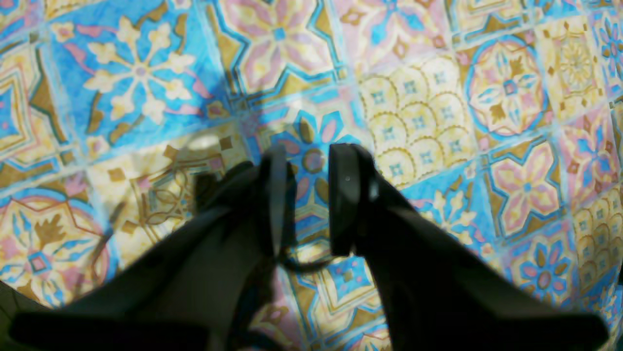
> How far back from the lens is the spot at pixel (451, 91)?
about 21.2 centimeters
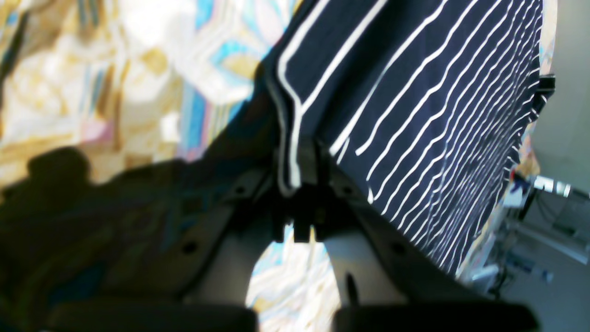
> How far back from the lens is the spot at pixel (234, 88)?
about 9.5 centimeters
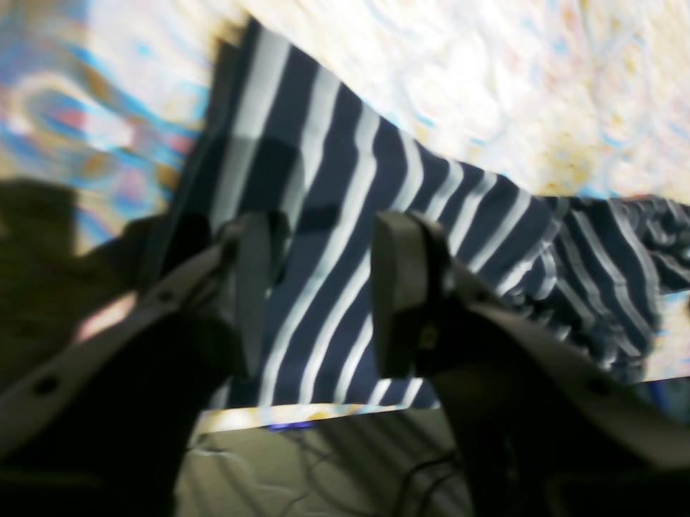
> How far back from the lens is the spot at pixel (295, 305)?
about 22.9 centimeters
